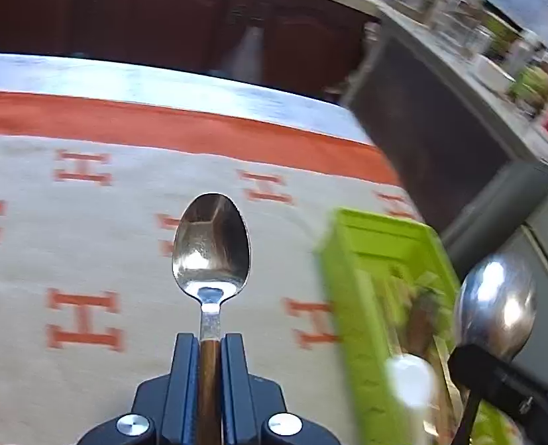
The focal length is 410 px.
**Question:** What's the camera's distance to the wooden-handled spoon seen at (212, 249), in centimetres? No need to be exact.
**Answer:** Depth: 14cm.

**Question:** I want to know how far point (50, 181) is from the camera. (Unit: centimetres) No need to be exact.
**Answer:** Its depth is about 30cm.

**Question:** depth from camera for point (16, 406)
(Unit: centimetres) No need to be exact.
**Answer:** It's about 18cm away.

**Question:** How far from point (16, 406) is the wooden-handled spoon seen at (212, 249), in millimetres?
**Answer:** 156mm or so.

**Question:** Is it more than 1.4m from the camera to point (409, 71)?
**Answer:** No

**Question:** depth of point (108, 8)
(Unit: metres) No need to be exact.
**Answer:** Somewhere near 0.81m.

